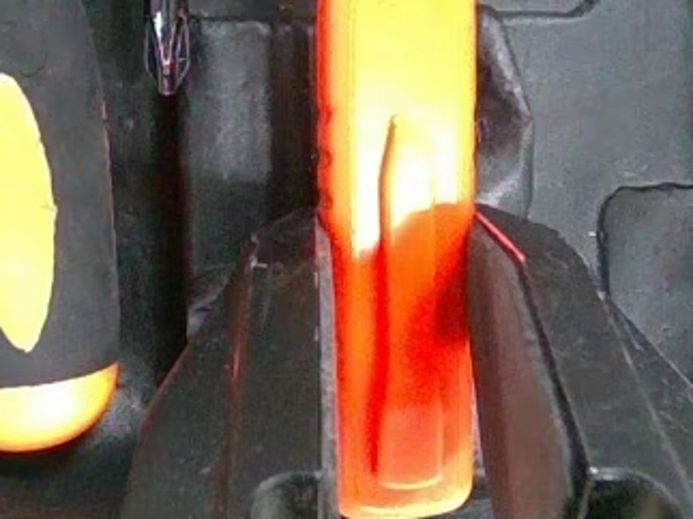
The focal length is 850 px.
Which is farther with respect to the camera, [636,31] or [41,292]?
[636,31]

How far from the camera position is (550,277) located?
0.081 m

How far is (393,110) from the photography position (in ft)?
0.292

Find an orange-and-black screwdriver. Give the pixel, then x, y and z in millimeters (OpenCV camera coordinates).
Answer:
(11, 166), at (-37, -10, 94)

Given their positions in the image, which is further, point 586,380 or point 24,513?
point 24,513

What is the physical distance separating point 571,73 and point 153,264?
2.51 inches

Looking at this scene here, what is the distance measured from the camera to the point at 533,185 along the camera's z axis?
12.0 cm

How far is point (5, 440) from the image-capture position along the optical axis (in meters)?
0.100

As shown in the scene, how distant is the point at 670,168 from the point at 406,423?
0.059m

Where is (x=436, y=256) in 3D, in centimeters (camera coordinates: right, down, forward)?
(0.9, 0.0, 9.0)

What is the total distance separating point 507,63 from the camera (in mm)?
114

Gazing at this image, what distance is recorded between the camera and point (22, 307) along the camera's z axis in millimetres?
97

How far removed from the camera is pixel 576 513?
0.063 metres

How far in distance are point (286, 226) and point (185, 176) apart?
2.5 cm

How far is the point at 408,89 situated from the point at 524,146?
0.031 metres

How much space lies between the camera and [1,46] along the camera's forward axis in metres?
0.092

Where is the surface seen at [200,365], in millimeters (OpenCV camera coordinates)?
(-12, 9, 72)
